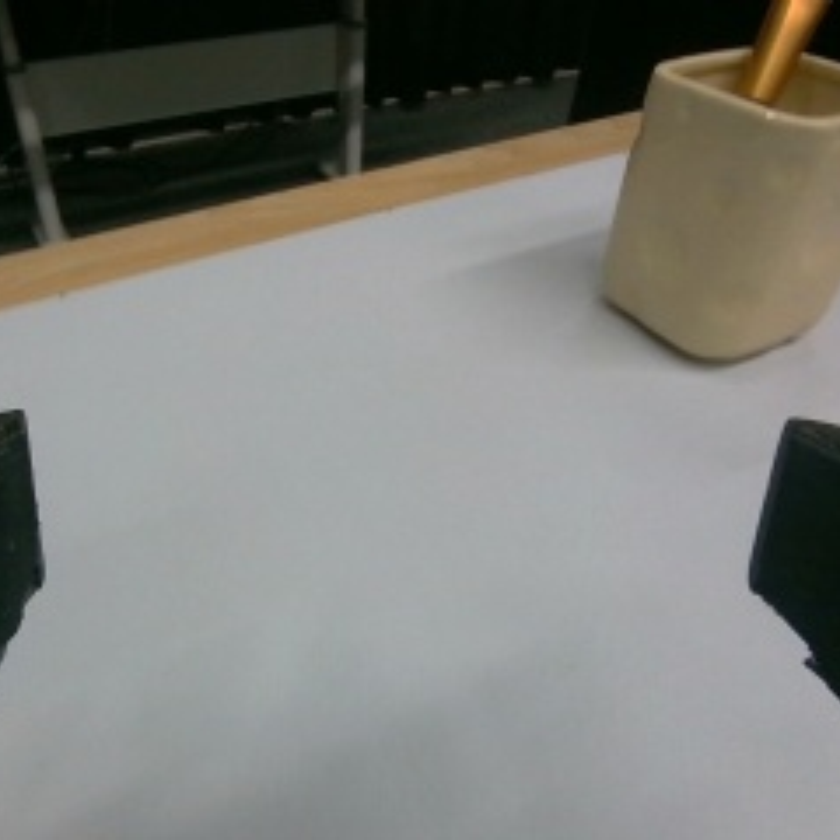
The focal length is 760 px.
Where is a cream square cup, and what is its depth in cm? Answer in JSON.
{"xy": [754, 183], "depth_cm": 28.8}
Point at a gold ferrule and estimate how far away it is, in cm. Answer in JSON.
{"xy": [775, 61], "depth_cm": 32.6}
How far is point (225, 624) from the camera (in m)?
0.24
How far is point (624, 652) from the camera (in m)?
0.23
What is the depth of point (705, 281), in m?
0.32
